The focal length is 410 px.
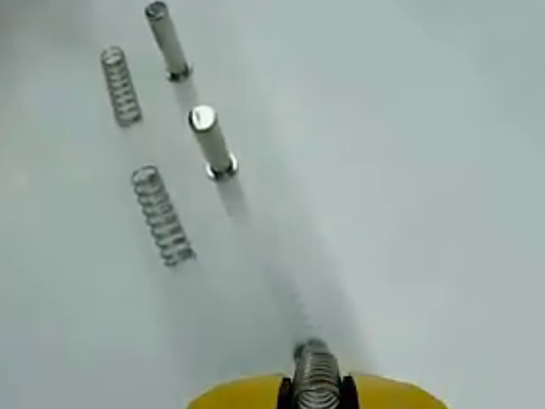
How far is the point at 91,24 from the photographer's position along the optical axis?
0.818ft

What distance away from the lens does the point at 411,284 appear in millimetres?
192

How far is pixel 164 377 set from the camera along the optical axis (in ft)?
0.604

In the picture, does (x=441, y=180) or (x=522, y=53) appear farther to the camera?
(x=522, y=53)

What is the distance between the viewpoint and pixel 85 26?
249mm

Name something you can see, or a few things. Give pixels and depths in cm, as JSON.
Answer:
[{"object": "spring", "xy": [318, 388], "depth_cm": 11.3}]

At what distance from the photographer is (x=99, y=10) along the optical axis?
25.3 centimetres

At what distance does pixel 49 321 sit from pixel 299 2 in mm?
246

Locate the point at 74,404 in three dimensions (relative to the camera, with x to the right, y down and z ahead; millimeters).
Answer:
(-107, 105, 180)

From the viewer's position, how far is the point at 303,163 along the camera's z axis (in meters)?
0.213

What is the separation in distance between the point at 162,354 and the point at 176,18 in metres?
0.204

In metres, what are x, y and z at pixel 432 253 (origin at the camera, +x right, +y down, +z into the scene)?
(0.081, 0.025, 0.196)

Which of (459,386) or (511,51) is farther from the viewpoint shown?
(511,51)

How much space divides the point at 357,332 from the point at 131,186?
139mm

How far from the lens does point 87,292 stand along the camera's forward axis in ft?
0.647

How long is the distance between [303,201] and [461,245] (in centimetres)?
8.6

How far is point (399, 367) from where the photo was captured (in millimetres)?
181
